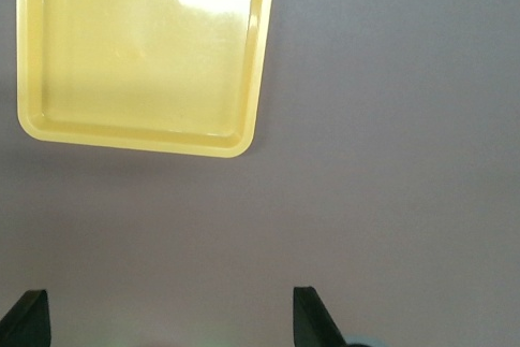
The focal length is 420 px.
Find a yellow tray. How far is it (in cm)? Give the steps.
Location: (143, 42)
Edges: (17, 37), (262, 61)
Apparent span = √((262 − 17)² + (61 − 37)²) = 246 px
Actual span ≈ 33.1 cm
Distance from the camera = focal length × actual span / apparent span = 420 × 33.1 / 246 = 56.5 cm
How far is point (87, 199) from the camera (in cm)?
63.8
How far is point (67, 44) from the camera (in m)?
0.580
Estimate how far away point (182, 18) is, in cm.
57.1
